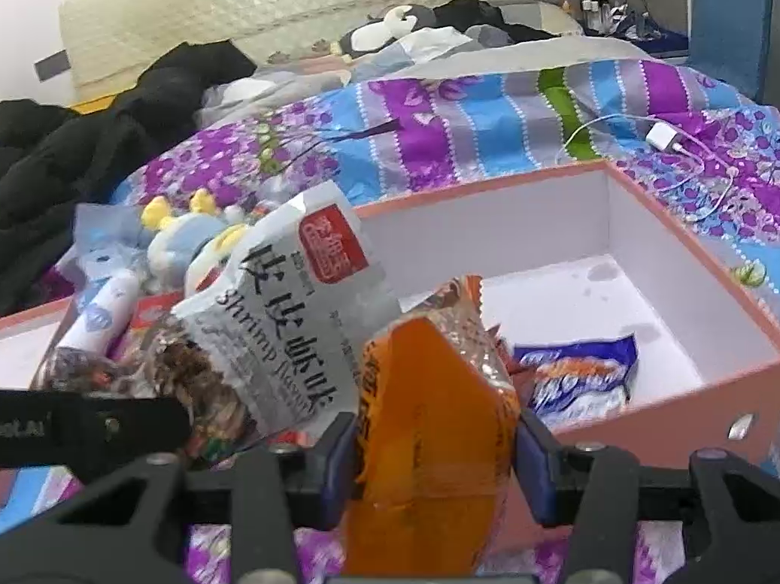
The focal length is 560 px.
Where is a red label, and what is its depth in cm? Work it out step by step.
Location: (329, 240)
Edges: (314, 213), (346, 277)
Apparent size = √((346 - 314)² + (277 - 213)²) = 72 px
Physical size ≈ 3.3 cm
Depth = focal length · physical size / apparent size = 560 · 3.3 / 72 = 25.7 cm
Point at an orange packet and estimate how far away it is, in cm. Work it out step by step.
Location: (438, 397)
Edges: (359, 420), (513, 436)
Apparent size = √((513 - 359)² + (436 - 420)²) = 155 px
Physical size ≈ 3.4 cm
Depth = focal length · physical size / apparent size = 560 · 3.4 / 155 = 12.3 cm
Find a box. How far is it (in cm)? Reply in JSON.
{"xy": [575, 255], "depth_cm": 63.0}
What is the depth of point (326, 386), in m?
0.251
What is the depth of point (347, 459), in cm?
11.0
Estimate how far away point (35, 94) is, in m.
1.819
